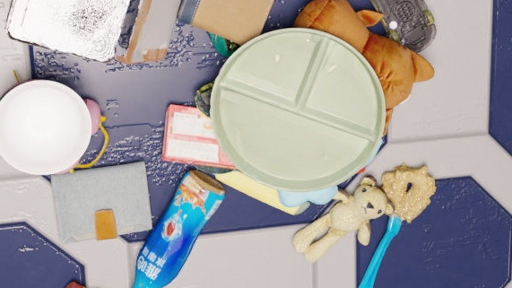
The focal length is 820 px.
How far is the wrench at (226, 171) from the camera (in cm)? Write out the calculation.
Edges: (198, 170), (362, 172)
Physical size across the line of sight ≈ 23.6 cm
Size in the image = √((362 - 198)² + (172 - 170)²) = 164 px
Distance from the camera = focal length · physical size / size in the image = 820 · 23.6 / 164 = 118.0 cm
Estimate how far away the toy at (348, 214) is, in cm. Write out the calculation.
Edges: (308, 260), (382, 189)
Physical size across the line of sight ≈ 14.9 cm
Size in the image = √((382 - 308)² + (260 - 189)²) = 103 px
Distance from the camera = focal length · physical size / size in the image = 820 · 14.9 / 103 = 118.6 cm
